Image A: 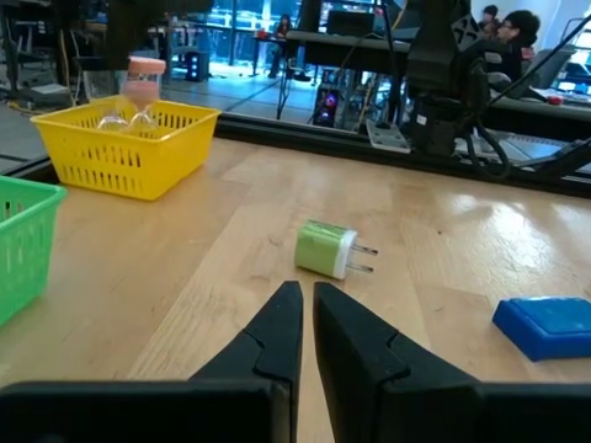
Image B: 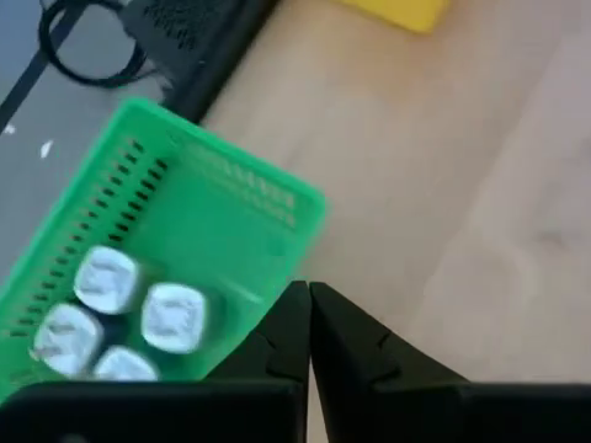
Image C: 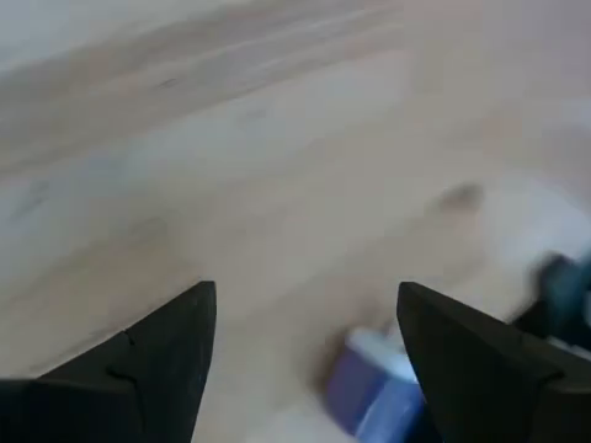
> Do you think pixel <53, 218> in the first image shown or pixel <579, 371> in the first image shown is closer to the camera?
pixel <53, 218> in the first image shown
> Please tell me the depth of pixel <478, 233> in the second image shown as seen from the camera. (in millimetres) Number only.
202
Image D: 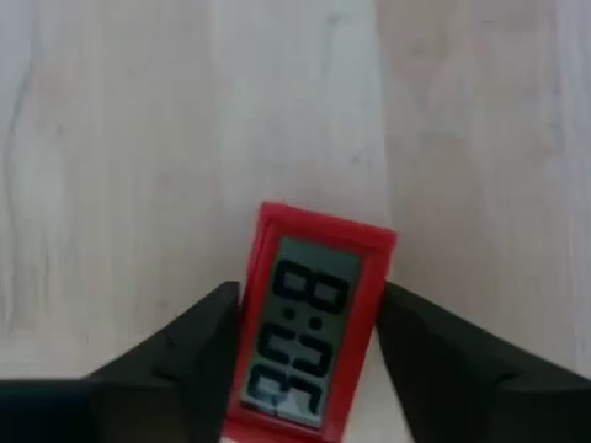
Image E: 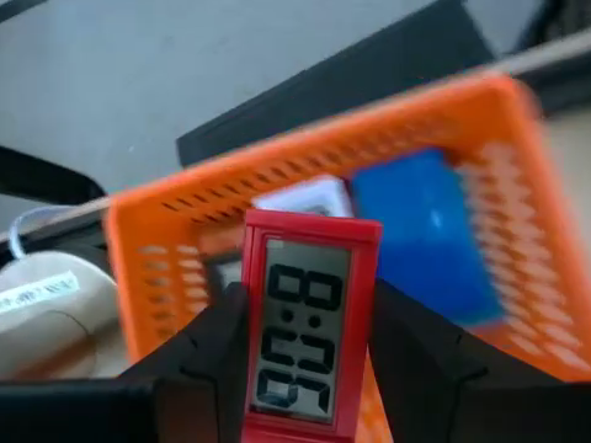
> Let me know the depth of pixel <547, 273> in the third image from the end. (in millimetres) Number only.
232
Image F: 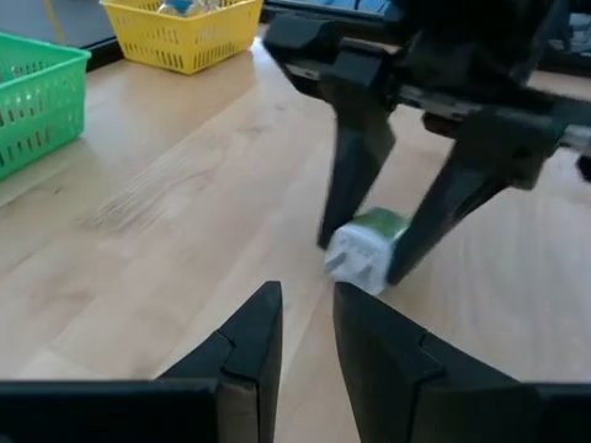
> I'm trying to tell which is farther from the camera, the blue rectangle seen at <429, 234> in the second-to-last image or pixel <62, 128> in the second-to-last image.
pixel <62, 128> in the second-to-last image
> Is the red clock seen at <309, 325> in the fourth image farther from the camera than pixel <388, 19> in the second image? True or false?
False.
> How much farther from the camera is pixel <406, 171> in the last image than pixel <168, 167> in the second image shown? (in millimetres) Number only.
71
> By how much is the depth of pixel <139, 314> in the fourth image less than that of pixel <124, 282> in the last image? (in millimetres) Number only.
73
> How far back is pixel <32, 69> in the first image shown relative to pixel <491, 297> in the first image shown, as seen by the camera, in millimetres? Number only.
3450
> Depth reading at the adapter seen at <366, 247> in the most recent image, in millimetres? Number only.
170
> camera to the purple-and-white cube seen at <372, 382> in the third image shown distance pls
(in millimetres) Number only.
147
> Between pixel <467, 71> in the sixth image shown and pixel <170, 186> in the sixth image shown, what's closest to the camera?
pixel <467, 71> in the sixth image shown
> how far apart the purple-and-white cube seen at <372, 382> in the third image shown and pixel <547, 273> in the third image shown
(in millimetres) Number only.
145
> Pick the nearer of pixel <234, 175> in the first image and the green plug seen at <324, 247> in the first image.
green plug seen at <324, 247> in the first image
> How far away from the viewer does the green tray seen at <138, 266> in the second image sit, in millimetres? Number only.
185
